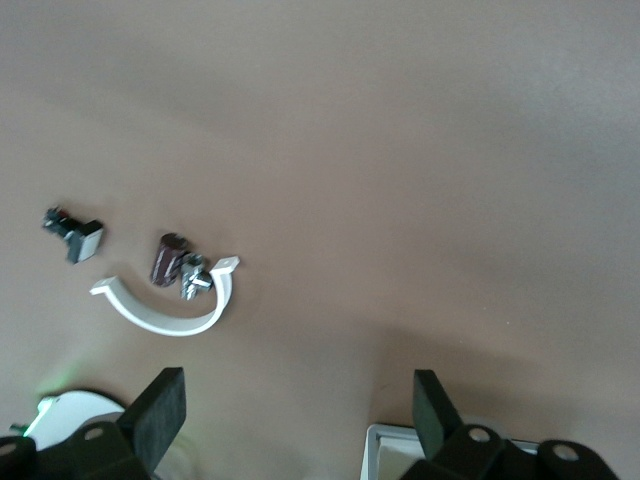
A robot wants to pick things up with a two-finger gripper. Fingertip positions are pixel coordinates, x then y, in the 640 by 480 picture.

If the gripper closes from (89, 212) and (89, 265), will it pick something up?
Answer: Yes

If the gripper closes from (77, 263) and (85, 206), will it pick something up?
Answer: Yes

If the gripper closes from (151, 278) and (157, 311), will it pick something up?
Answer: No

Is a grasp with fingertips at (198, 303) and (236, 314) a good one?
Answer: Yes

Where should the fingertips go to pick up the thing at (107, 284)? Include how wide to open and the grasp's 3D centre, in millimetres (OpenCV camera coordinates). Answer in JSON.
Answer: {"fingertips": [[162, 305], [185, 339]], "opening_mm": 61, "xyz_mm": [-197, 104, 512]}

